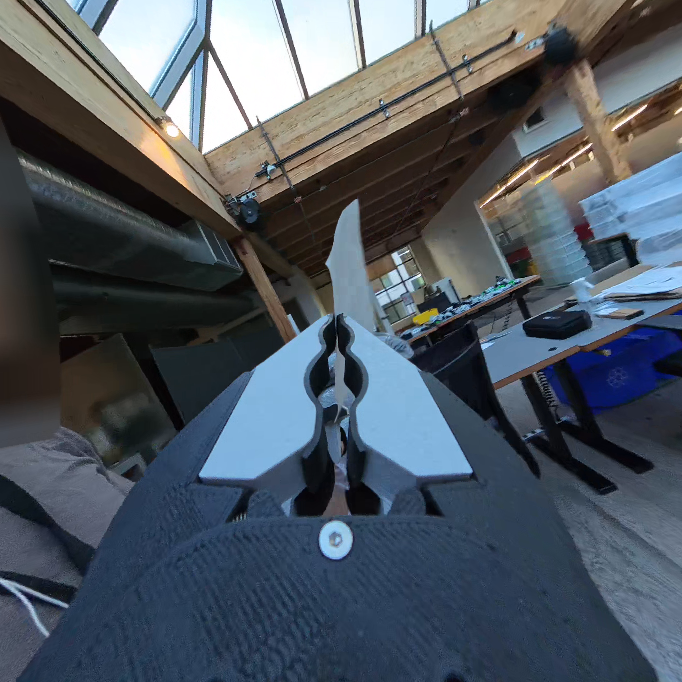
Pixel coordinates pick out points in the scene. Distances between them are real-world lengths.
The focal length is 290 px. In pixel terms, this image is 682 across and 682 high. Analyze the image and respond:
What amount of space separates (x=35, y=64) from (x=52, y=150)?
1.943 feet

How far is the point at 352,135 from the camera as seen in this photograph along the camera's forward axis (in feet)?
12.18

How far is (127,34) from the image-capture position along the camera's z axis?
97.56 inches

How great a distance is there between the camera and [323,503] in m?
0.31

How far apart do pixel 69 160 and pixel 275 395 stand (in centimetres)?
269.3

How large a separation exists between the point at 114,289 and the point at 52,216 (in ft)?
4.52

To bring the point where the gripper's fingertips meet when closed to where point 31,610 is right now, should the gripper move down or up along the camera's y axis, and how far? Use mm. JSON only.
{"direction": "down", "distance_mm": 189}

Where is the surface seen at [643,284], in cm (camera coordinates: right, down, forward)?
(154.1, -28.9, 145.8)

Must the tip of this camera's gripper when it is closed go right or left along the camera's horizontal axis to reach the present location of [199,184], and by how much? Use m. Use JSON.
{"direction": "left", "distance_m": 1.422}

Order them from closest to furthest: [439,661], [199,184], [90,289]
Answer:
[439,661] → [90,289] → [199,184]

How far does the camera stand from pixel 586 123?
12.274ft

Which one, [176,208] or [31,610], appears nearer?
[31,610]

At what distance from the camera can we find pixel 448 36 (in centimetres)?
361.6

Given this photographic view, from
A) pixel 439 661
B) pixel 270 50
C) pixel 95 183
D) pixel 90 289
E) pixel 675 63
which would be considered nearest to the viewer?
pixel 439 661

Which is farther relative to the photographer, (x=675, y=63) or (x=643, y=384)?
(x=675, y=63)

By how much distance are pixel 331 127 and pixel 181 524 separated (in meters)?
4.59

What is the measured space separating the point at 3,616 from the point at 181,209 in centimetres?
311.7

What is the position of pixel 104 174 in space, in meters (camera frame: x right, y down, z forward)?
(-1.686, -1.185, 2.041)

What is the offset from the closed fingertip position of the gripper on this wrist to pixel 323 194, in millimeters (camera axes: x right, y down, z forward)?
(-300, -2444, 4657)

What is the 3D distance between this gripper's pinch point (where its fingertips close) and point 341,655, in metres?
0.13

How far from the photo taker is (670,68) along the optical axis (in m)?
4.74

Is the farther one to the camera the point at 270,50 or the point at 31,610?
the point at 270,50

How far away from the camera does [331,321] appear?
126 millimetres

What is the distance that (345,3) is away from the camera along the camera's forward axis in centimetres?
320.2

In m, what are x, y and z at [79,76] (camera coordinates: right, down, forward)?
(-1.451, -1.467, 1.585)

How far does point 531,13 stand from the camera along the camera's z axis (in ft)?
11.74

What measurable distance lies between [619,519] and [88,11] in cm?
458.3
